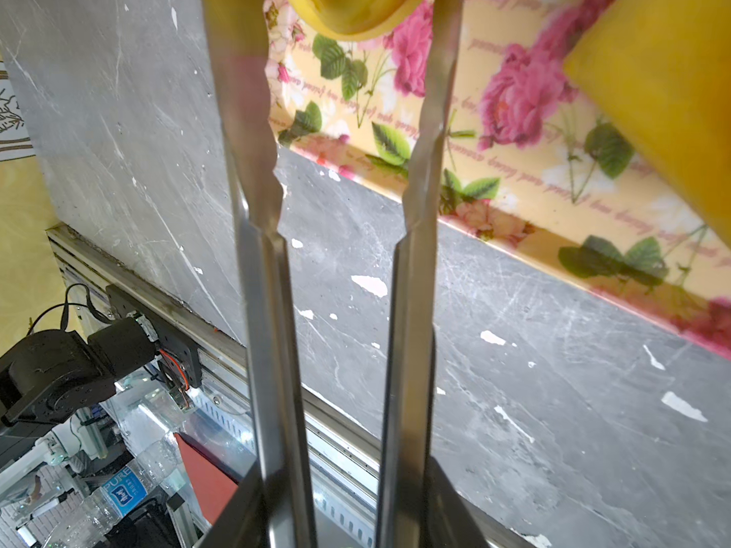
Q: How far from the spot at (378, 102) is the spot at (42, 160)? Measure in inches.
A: 21.3 in.
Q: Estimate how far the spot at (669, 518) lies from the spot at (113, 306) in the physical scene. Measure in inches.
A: 23.5 in.
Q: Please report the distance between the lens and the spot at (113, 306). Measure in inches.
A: 18.5 in.
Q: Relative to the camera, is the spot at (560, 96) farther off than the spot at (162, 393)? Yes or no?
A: No.
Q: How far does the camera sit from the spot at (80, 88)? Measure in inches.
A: 12.5 in.
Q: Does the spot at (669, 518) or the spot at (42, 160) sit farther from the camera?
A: The spot at (42, 160).
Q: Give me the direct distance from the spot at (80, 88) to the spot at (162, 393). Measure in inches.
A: 15.6 in.
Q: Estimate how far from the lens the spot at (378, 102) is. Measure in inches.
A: 6.8 in.
